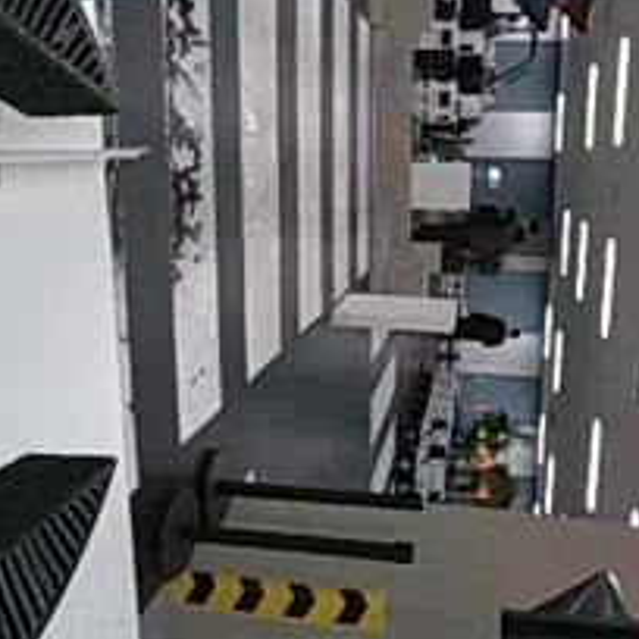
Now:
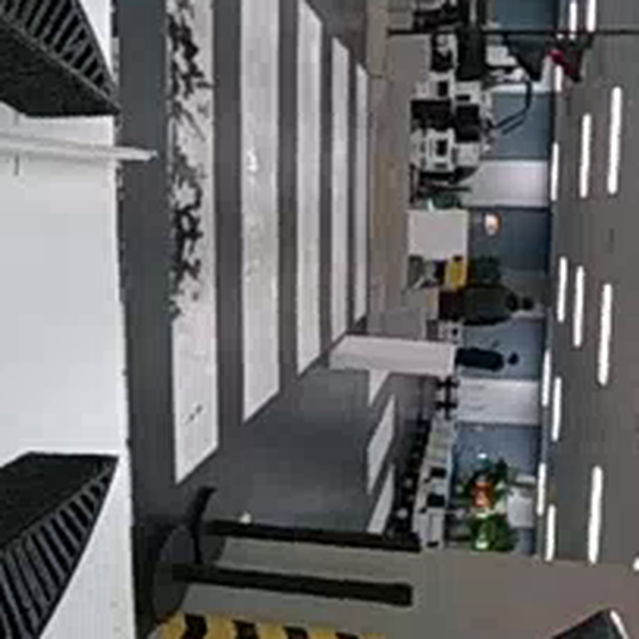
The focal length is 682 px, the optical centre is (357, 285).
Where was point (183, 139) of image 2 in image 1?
[179, 99]
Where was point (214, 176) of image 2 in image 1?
[213, 137]
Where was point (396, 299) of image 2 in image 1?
[398, 254]
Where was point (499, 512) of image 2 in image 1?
[500, 462]
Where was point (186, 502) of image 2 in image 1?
[190, 464]
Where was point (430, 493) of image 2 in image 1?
[432, 444]
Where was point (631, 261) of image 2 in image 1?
[635, 216]
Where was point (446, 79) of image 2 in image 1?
[449, 28]
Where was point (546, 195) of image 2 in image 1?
[550, 147]
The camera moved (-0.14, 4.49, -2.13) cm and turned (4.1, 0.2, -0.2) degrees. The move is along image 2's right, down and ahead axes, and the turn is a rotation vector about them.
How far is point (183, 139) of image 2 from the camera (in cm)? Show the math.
In image 1: (179, 99)
Lens distortion: small
Corrected for the turn = (179, 99) rotated by (-4.1, -0.2, 0.2) degrees = (180, 150)
Shift in y = 150 − 139 = 11 px
Pixels from centre = 150 − 285 = -135 px
Depth = (focal length × move down − pixels from centre × move ahead) ÷ shift = (682 × 4.49 − (-135) × (-2.13)) ÷ 11 = (3062.18 − 287.55) ÷ 11 = 2774.63 ÷ 11 = 252.2 cm
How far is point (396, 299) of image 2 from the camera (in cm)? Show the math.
In image 1: (398, 254)
Lens distortion: small
Corrected for the turn = (398, 254) rotated by (-4.1, -0.2, 0.2) degrees = (396, 303)
Shift in y = 303 − 299 = 4 px, too small to triangulate
Depth ≈ 767.1 cm
